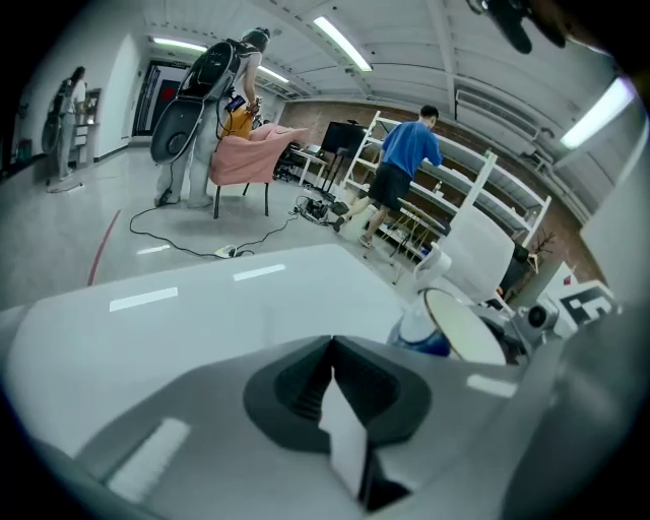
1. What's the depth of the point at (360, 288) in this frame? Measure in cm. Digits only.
30.9
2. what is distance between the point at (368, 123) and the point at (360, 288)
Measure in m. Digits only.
4.049
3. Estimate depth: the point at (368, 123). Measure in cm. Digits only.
273.8
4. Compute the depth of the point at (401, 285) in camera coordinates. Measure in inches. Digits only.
54.6
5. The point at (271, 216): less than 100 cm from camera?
No.
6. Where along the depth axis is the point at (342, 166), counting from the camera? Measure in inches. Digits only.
125.2
